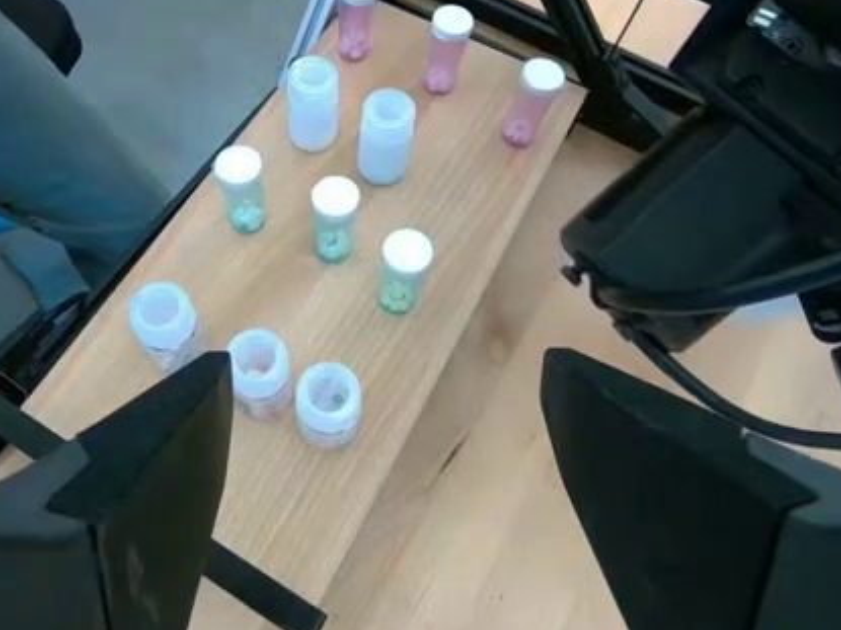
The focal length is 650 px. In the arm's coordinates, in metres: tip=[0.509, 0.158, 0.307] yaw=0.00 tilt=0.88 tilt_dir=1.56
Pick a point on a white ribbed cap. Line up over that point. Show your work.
White ribbed cap: at (329, 391)
Spot straight below the gripper: (358, 569)
Offset right in the picture ≈ -0.017 m
Offset up in the picture ≈ 0.071 m
Picture right, in the arm's axes = (cos(yaw), sin(yaw)) = (cos(0.00), sin(0.00)) = (1.000, 0.000)
Picture up, in the arm's axes = (-sin(yaw), cos(yaw)) = (0.000, 1.000)
Move = offset right × picture right + offset up × picture up = -0.017 × (1.000, 0.000) + 0.071 × (0.000, 1.000) = (-0.017, 0.071) m
Target = tip + move = (0.509, 0.158) + (-0.017, 0.071) = (0.492, 0.229) m
Length of the move = √((-0.017)² + 0.071²) = 0.073 m
Lined up to begin with (within 0.02 m)? 0.073 ≥ 0.02, so no
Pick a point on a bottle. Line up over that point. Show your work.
Bottle: at (540, 71)
Spot straight below the gripper: (358, 569)
Offset right in the picture ≈ 0.115 m
Offset up in the picture ≈ 0.279 m
Picture right, in the arm's axes = (cos(yaw), sin(yaw)) = (cos(0.00), sin(0.00)) = (1.000, 0.000)
Picture up, in the arm's axes = (-sin(yaw), cos(yaw)) = (0.000, 1.000)
Move = offset right × picture right + offset up × picture up = 0.115 × (1.000, 0.000) + 0.279 × (0.000, 1.000) = (0.115, 0.279) m
Target = tip + move = (0.509, 0.158) + (0.115, 0.279) = (0.624, 0.437) m
Length of the move = √(0.115² + 0.279²) = 0.302 m
Lined up to begin with (within 0.02 m)? 0.302 ≥ 0.02, so no
